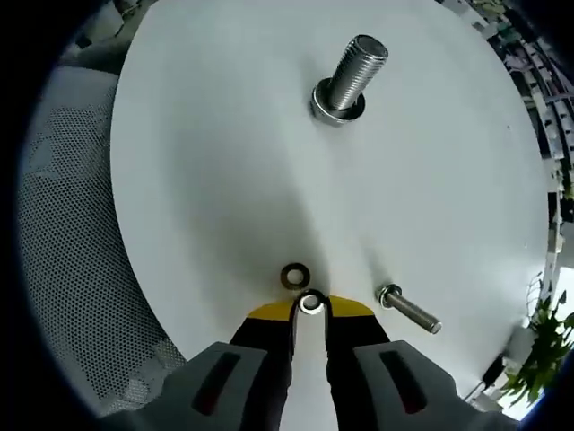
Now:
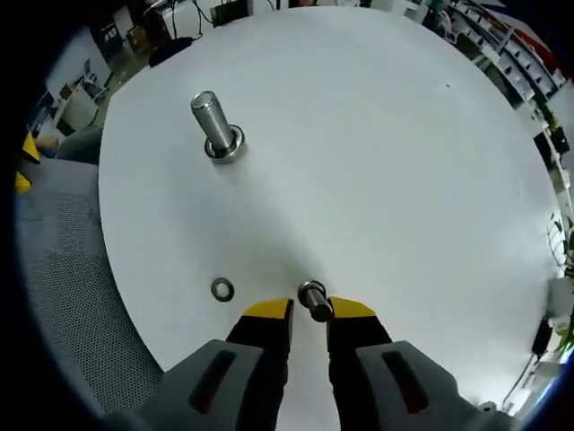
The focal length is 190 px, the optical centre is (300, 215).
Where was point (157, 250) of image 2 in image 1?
[202, 211]
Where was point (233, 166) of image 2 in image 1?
[337, 130]
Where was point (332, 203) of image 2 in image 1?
[419, 209]
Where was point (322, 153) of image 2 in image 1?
[421, 155]
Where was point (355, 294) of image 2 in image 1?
[409, 295]
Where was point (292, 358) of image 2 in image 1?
hidden
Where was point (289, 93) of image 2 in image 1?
[395, 73]
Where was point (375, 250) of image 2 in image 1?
[433, 261]
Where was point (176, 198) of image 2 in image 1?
[246, 145]
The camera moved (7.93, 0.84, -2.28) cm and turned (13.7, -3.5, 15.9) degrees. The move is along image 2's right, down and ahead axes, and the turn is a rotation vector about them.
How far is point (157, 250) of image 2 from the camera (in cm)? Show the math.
In image 1: (202, 211)
Lens distortion: too large to triangulate
Depth by eye ≈ 13.6 cm
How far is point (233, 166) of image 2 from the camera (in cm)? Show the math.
In image 1: (337, 130)
Lens distortion: too large to triangulate
Depth by eye ≈ 15.8 cm
